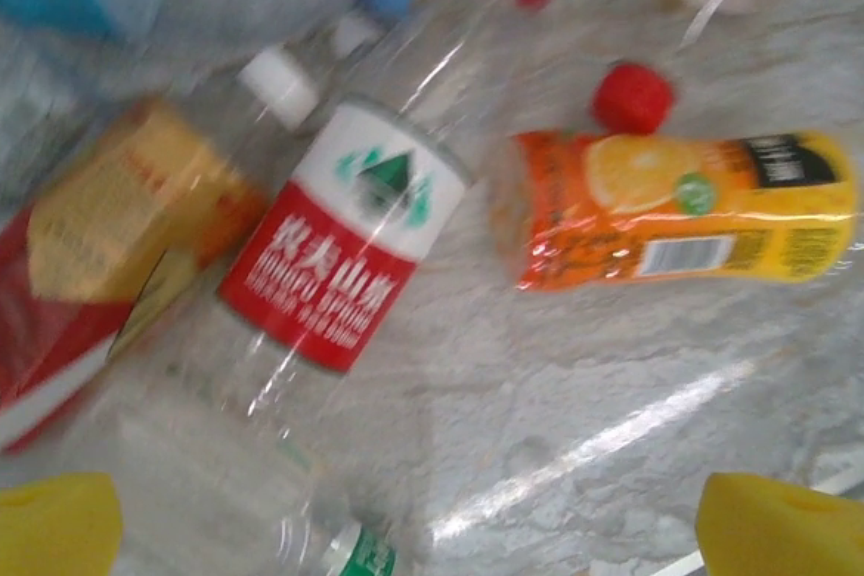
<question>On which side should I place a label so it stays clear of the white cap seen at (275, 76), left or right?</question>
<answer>right</answer>
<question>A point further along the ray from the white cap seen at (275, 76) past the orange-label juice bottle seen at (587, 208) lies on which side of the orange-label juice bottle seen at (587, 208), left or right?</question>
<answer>right</answer>
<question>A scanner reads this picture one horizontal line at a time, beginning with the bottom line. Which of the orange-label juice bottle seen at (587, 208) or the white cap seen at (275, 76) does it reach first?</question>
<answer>the orange-label juice bottle</answer>
